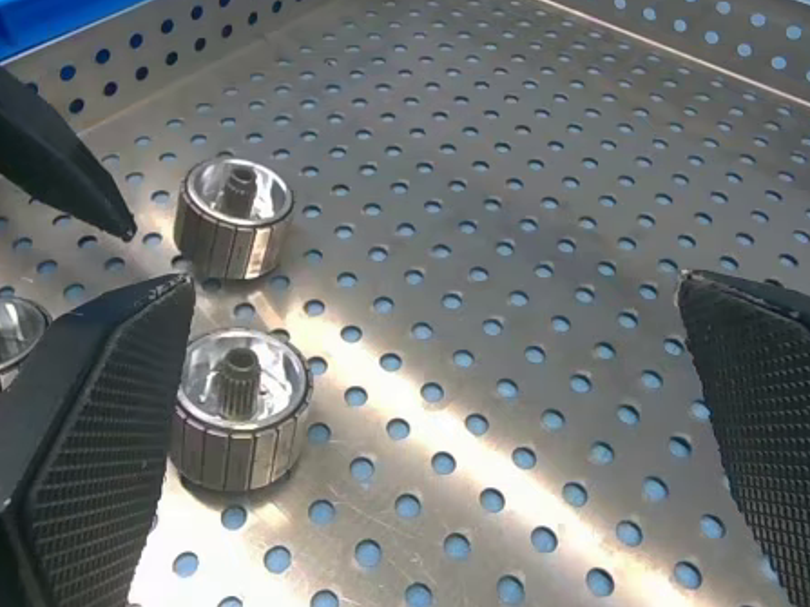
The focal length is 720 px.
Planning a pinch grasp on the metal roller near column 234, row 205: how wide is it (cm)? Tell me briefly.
Around 3.6 centimeters across.
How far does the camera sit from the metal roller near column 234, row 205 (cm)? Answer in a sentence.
Its depth is about 23.9 centimeters.
